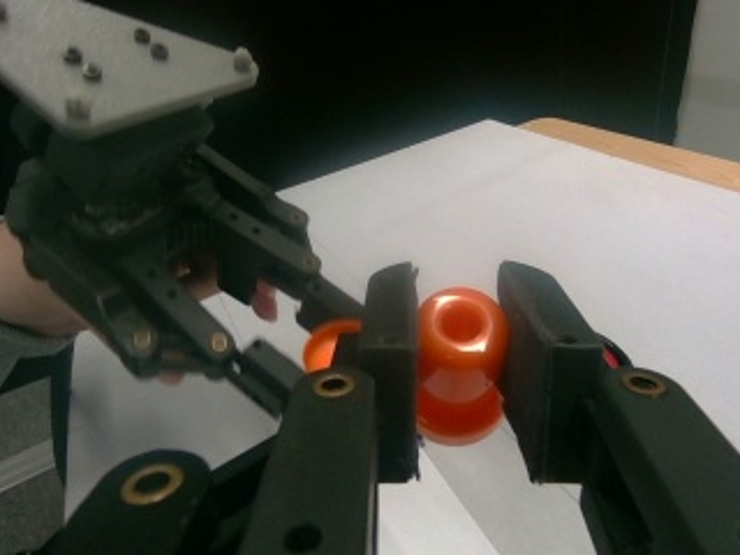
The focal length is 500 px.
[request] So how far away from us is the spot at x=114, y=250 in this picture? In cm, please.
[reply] About 17.0 centimeters
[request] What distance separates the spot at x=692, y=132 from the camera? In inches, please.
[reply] About 59.4 inches
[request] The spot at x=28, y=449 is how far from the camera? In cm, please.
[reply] About 120.9 centimeters
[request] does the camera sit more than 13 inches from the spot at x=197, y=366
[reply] No
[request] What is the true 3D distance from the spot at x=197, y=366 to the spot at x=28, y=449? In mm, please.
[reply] About 1317 millimeters
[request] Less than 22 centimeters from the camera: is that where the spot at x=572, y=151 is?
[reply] No
